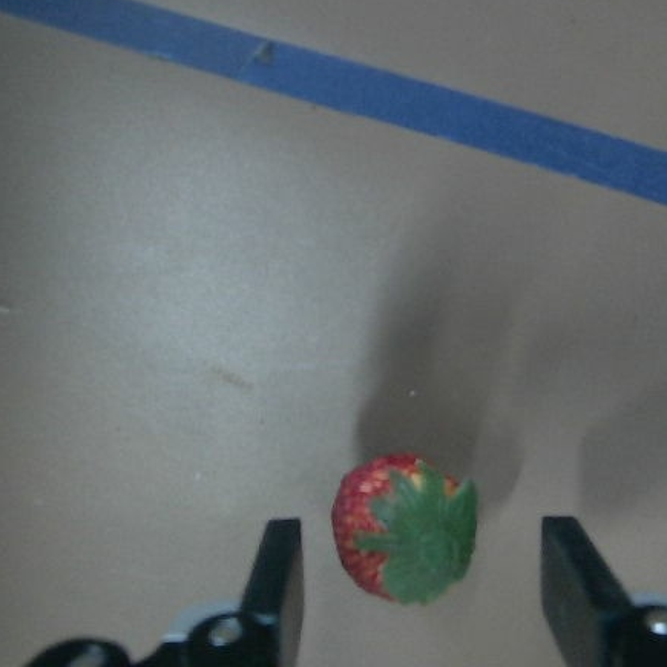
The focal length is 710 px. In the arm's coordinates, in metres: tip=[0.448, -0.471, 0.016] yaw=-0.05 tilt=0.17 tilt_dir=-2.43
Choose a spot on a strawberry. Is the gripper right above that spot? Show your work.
Strawberry: at (404, 520)
Spot straight below the gripper: (421, 557)
Gap right in the image ≈ -0.003 m
Gap up in the image ≈ 0.017 m
Image right, in the arm's axes = (cos(yaw), sin(yaw)) = (cos(-0.05), sin(-0.05)) = (0.999, -0.050)
Image up, in the arm's axes = (-sin(yaw), cos(yaw)) = (0.050, 0.999)
Move = gap right · image right + gap up · image up = -0.003 · (0.999, -0.050) + 0.017 · (0.050, 0.999) = (-0.002, 0.017) m
New position = tip + move = (0.448, -0.471) + (-0.002, 0.017) = (0.446, -0.454) m
Distance to move = √((-0.002)² + 0.017²) = 0.017 m
Lined up (within 0.02 m)? 0.017 < 0.02, so yes
